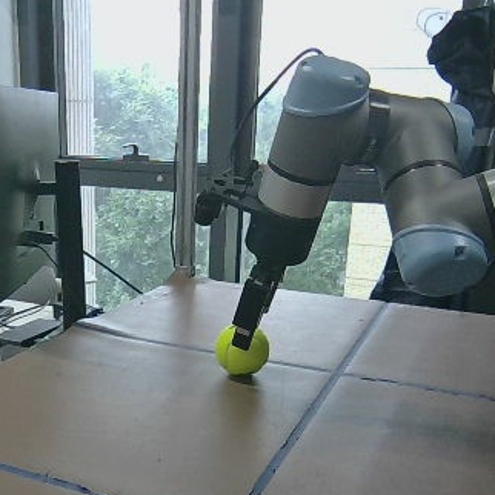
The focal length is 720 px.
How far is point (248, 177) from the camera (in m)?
0.77
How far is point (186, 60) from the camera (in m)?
1.27
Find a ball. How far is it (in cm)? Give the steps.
Location: (237, 362)
Edges: (215, 350), (268, 350)
Size in the image = 268 - 215 = 53 px
Physical size ≈ 6.4 cm
Distance = focal length * physical size / size in the image = 720 * 6.4 / 53 = 86.9 cm
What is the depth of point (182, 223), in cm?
137.2
